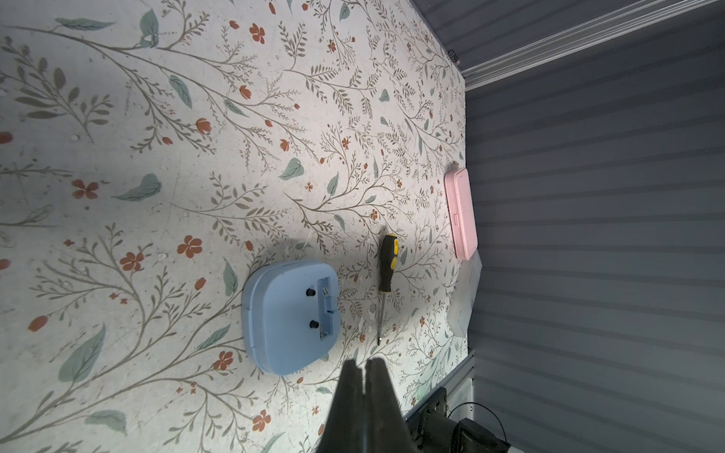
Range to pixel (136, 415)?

About 17.4 cm

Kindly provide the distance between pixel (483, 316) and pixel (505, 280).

About 11.0 cm

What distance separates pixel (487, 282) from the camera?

About 69.8 cm

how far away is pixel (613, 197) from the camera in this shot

About 54.6 cm

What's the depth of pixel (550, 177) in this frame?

About 62.0 cm

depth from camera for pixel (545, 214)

About 62.3 cm

